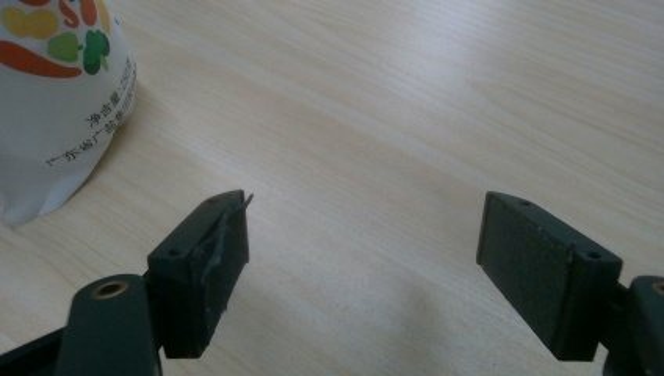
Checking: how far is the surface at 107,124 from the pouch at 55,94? 2.5 cm
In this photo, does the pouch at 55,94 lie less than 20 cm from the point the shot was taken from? yes
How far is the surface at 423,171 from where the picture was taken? 15.5 cm
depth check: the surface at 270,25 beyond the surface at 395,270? yes
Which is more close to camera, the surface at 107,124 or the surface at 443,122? the surface at 107,124
